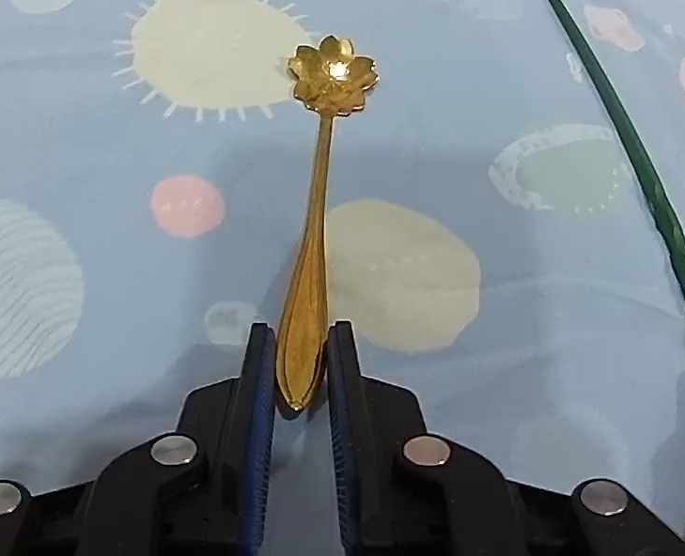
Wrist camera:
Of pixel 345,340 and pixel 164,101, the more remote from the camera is pixel 164,101.
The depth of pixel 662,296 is 17.3 centimeters.
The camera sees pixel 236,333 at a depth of 13.5 centimeters.
